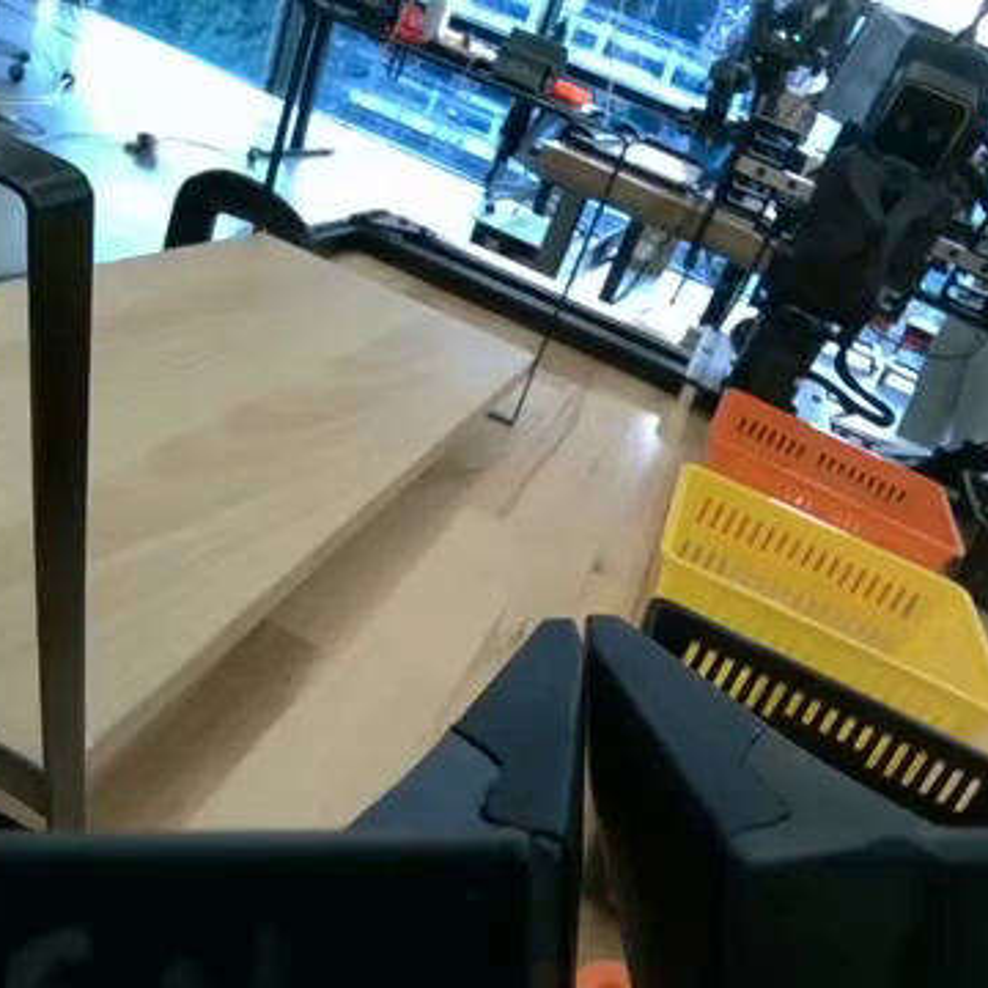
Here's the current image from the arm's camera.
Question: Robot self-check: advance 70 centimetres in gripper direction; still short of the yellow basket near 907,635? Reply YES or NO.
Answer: NO

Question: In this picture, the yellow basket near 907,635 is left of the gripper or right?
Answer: Pretty sure it's right.

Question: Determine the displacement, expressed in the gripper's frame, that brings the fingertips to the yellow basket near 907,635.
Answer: Move 19.4 centimetres to the right, 15.9 centimetres down and 29.9 centimetres forward.

